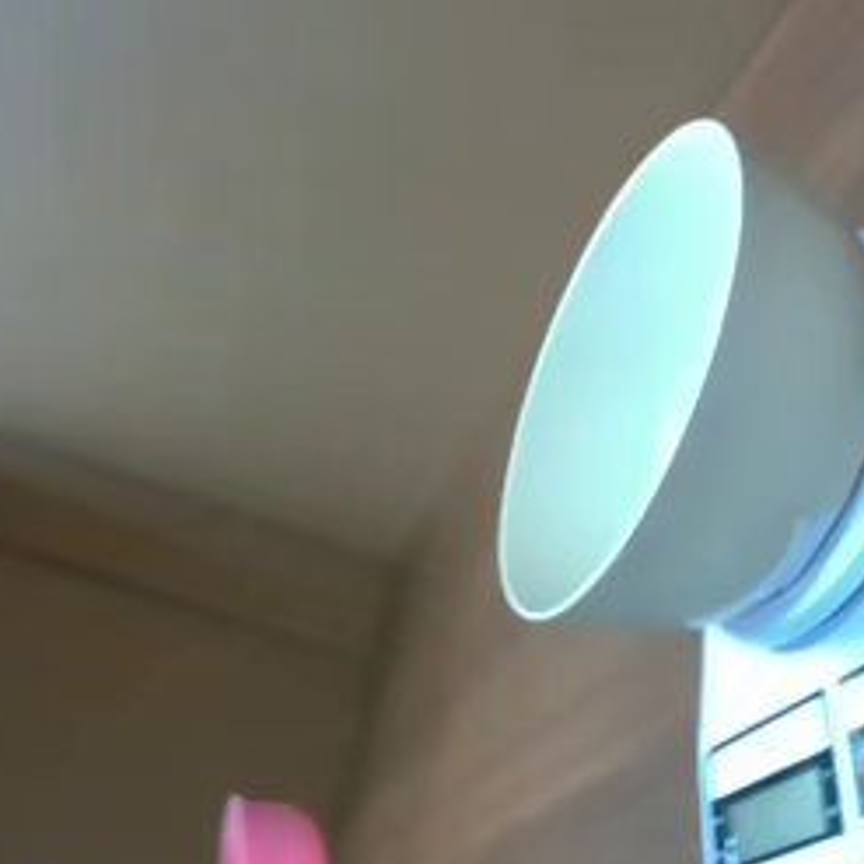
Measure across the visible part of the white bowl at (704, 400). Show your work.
Actual span ≈ 13.0 cm
Edge pixels: (617, 619), (789, 187)
Span in the image = √((789 − 617)² + (619 − 187)²) = 465 px
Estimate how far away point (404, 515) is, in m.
1.083
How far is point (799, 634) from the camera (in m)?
0.338
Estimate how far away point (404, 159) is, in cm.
73.9
